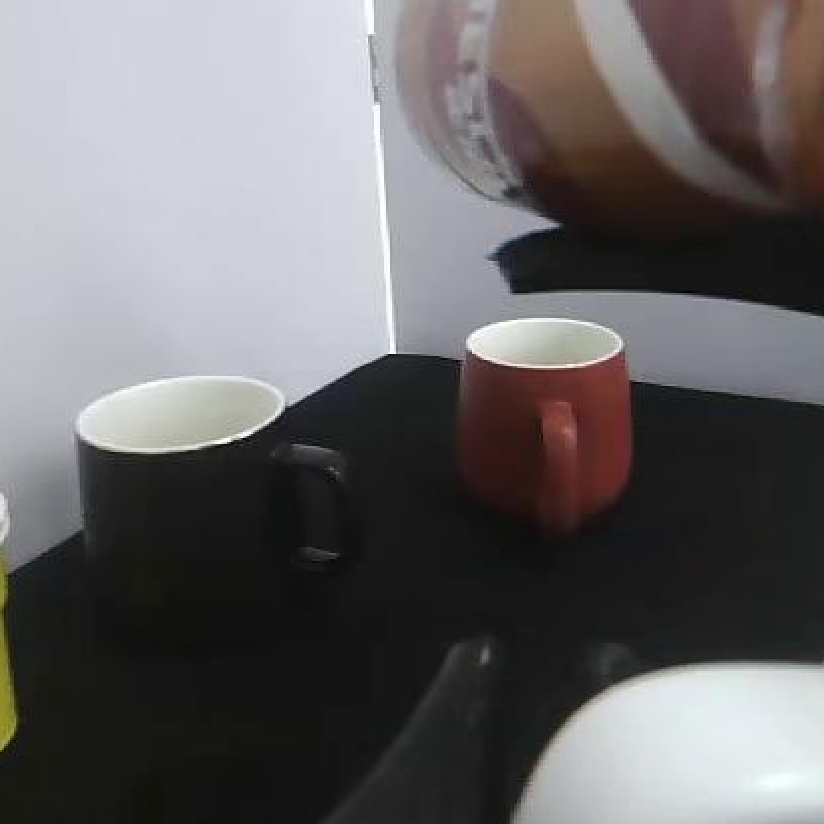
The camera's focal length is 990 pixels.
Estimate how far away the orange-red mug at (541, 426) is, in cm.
49.8
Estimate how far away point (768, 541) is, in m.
0.48
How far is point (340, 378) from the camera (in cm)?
69.0
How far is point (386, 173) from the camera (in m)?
0.72
